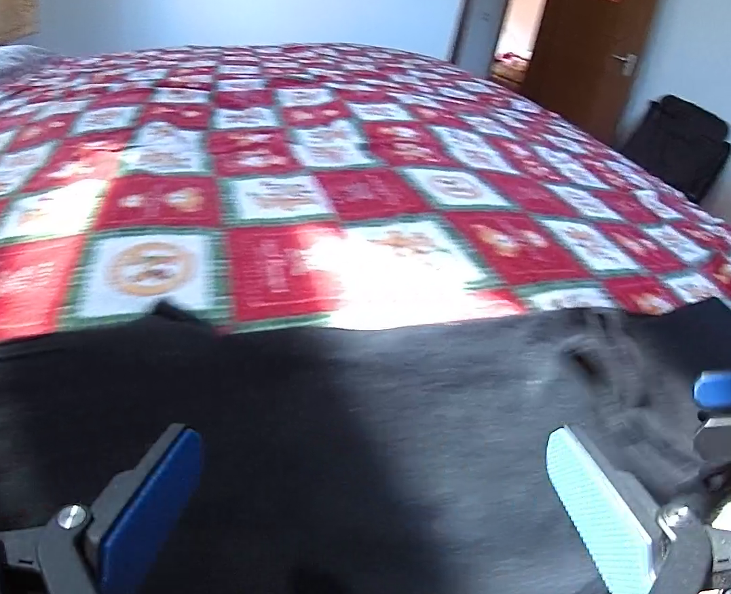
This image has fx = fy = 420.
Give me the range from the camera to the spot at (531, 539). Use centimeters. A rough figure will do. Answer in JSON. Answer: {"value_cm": 14}
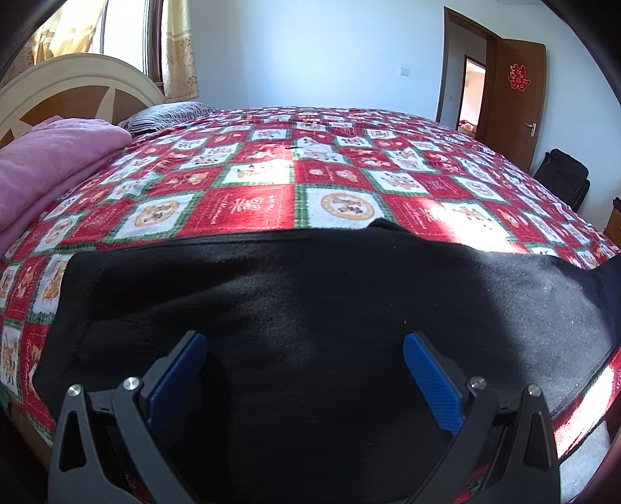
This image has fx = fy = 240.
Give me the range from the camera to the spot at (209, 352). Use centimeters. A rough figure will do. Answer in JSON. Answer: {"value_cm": 11}
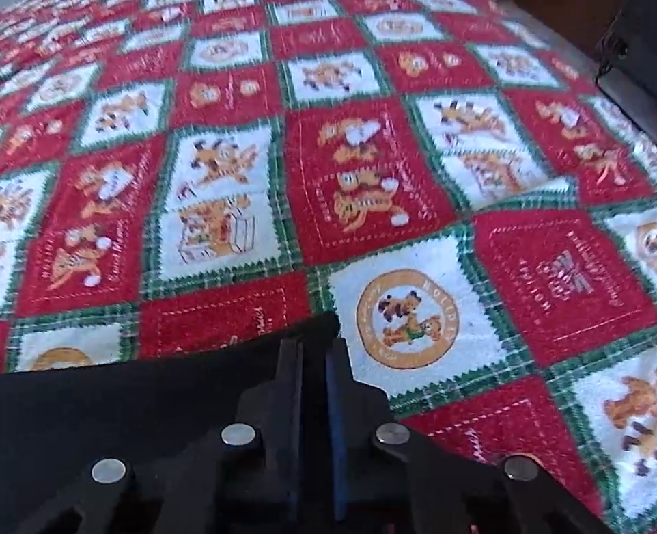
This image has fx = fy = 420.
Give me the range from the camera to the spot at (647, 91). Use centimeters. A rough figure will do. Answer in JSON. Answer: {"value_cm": 130}
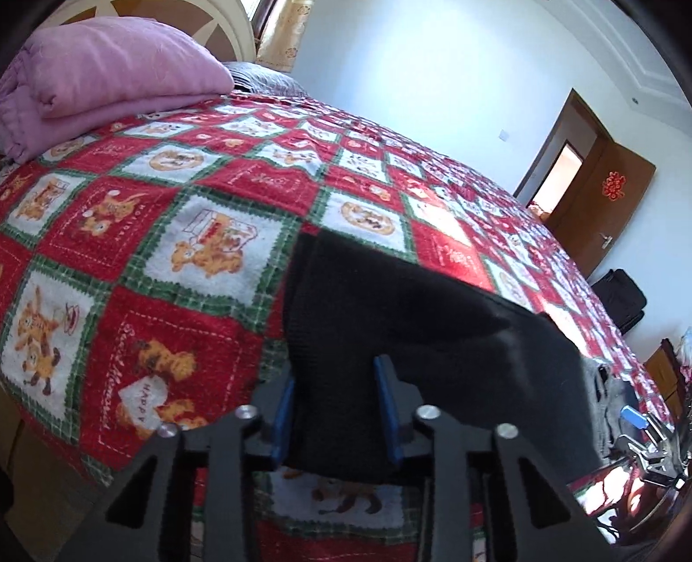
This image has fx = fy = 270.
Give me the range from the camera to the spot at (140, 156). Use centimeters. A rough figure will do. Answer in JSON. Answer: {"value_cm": 18}
